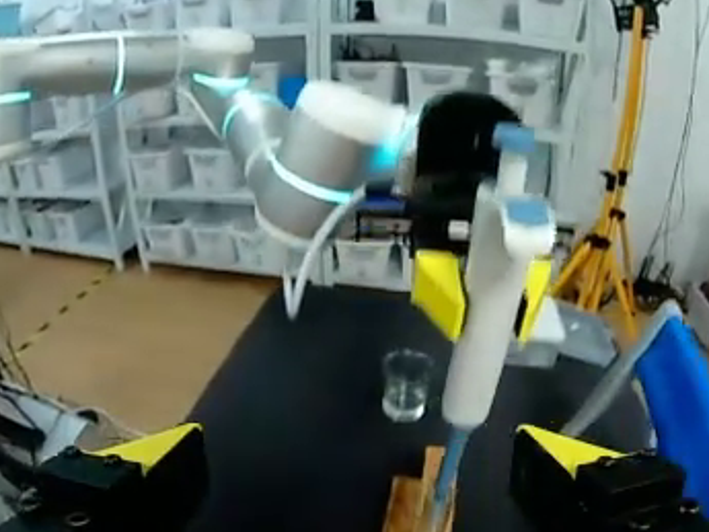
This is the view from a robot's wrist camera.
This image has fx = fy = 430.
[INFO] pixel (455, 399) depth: 0.20 metres
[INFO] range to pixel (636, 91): 1.44 metres
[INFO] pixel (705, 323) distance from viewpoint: 1.80 metres
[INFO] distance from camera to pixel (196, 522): 0.41 metres
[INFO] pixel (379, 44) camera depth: 2.04 metres
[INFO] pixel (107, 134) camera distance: 2.29 metres
